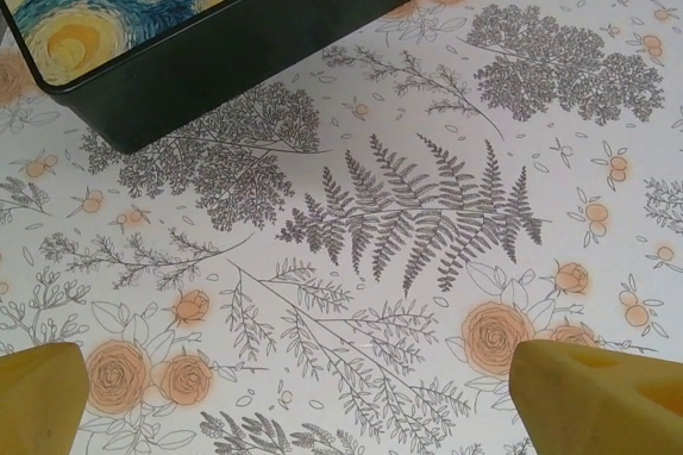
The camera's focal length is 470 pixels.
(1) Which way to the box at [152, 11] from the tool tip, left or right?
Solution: left
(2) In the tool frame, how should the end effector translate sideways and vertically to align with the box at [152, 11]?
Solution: 8.0 centimetres to the left, 5.1 centimetres up
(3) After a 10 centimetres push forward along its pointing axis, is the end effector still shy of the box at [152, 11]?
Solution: yes
